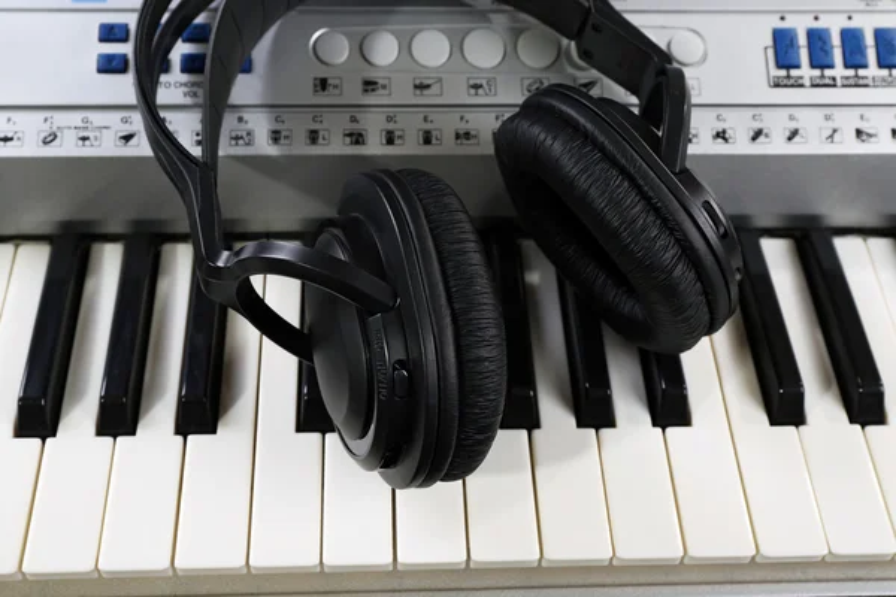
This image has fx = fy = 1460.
[request] Tell which is farther away: the black piano key at <514, 329> or the padded ear cushion at <468, 320>.
[reply] the black piano key
[request] is the white piano key at <76, 441> over 10 mm wide
(Y/N)
[reply] Y
[request] Determine whether the black piano key at <514, 329> is narrower than 22 mm. (Y/N)
[reply] Y
[request] How long do you think the padded ear cushion at <468, 320> is in millimetres?
[reply] 89 mm
[request] I'd like the distance from the camera to the white piano key at <76, 441>. (Unit: millimetres)
[reply] 514 mm
